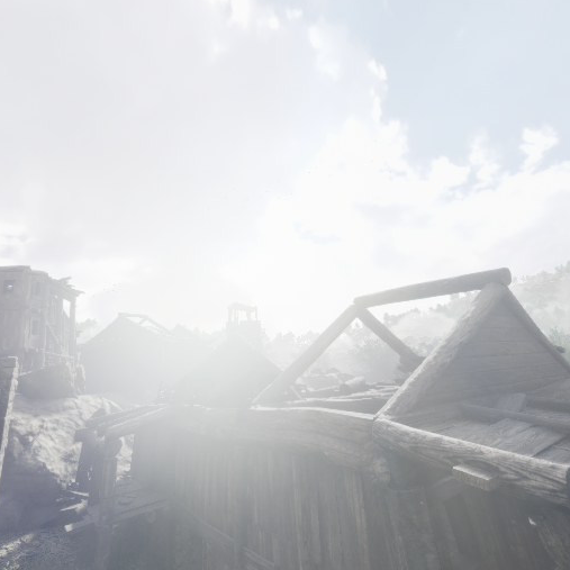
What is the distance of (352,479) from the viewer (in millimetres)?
6165

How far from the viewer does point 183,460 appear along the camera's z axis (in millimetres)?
11810

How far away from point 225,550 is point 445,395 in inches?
258

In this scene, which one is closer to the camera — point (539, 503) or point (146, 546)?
point (539, 503)

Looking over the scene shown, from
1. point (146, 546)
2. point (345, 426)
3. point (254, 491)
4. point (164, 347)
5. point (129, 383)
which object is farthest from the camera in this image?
point (164, 347)

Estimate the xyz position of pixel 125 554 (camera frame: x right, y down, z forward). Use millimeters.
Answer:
(-5495, 9208, 12548)

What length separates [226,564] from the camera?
9017mm

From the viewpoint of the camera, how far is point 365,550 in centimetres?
572

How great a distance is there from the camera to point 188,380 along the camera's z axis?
46.9ft

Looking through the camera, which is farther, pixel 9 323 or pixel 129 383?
pixel 129 383

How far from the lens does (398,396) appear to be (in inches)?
253

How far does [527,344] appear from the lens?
946cm

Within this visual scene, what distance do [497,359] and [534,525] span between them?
3.04 m

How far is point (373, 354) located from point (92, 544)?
196ft

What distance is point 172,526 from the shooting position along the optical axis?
39.4 ft

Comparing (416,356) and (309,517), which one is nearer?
(309,517)

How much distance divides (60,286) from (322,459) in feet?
93.1

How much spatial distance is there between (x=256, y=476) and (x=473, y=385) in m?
5.12

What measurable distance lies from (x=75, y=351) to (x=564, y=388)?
37161mm

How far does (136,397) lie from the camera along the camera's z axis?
33948mm

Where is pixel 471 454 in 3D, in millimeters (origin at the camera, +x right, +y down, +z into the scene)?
(2256, 2062, 4651)

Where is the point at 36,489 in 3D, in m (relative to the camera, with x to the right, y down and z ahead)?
(-10.87, 8.92, 15.62)

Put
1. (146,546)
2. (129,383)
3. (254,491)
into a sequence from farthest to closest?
1. (129,383)
2. (146,546)
3. (254,491)
